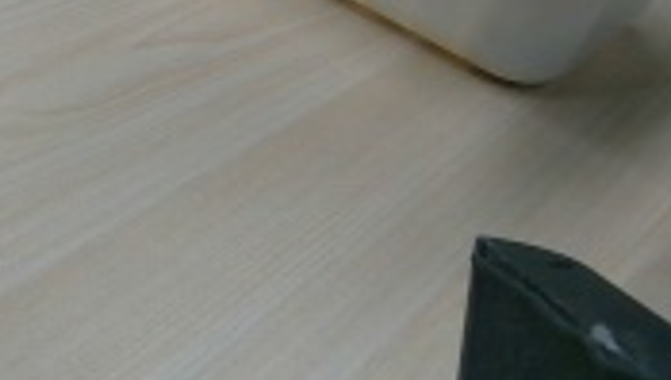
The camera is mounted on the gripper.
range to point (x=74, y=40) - 31.4 centimeters
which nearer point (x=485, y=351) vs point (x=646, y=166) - Point (x=485, y=351)
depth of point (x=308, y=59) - 34.7 centimeters
